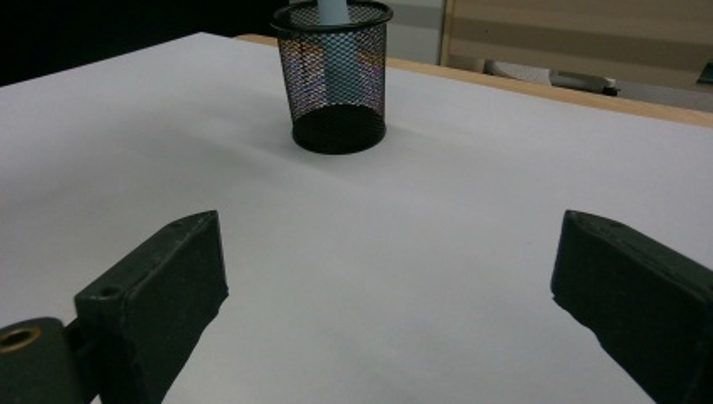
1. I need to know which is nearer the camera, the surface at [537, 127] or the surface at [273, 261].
The surface at [273, 261].
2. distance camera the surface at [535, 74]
179.0cm.
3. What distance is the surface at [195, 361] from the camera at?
16.2cm.
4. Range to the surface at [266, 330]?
17.3cm.
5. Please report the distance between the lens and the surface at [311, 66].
25.6cm.
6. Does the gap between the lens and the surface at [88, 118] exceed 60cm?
No.
